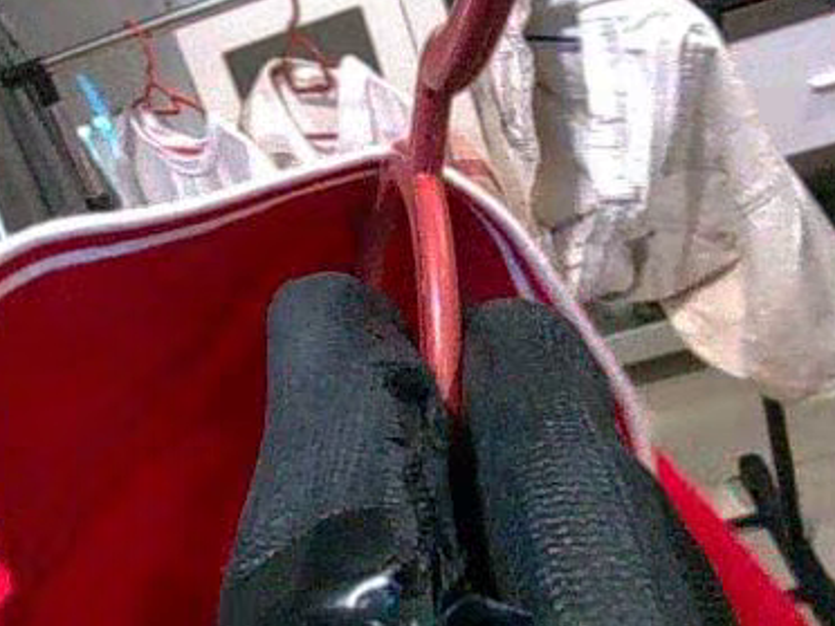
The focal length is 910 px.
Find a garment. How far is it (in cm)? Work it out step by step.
Pixel: (670, 200)
Edges: (545, 0), (792, 399)
Span in the image = √((792 - 545)² + (399 - 0)²) = 469 px
True span ≈ 47.4 cm
Depth = focal length · true span / span in the image = 910 · 47.4 / 469 = 92.0 cm
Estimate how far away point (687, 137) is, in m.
0.85
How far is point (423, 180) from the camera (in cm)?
9.8
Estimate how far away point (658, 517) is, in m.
0.06
